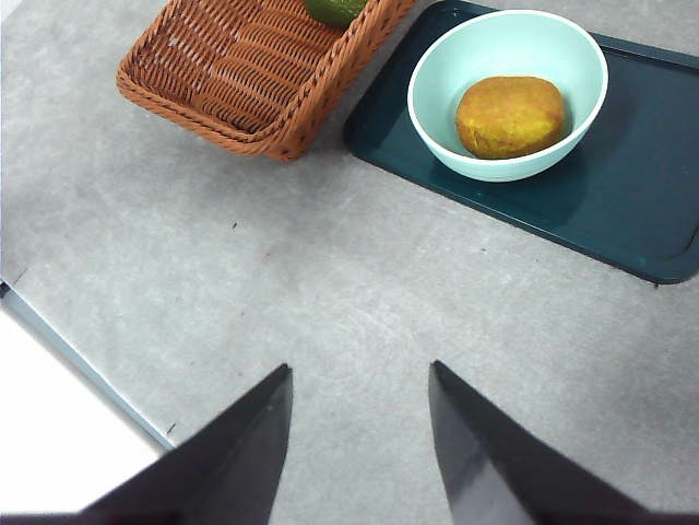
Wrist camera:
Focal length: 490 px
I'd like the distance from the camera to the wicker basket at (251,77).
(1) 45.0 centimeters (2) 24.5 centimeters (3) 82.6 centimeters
1
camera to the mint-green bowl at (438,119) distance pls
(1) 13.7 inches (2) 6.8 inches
1
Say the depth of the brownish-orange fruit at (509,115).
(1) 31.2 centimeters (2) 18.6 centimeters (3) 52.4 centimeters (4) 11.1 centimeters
1
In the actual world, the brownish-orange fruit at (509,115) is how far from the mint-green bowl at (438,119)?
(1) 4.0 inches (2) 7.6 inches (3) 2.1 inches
3
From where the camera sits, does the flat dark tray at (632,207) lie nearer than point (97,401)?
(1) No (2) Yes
2
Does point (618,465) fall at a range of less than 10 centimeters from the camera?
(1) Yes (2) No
2
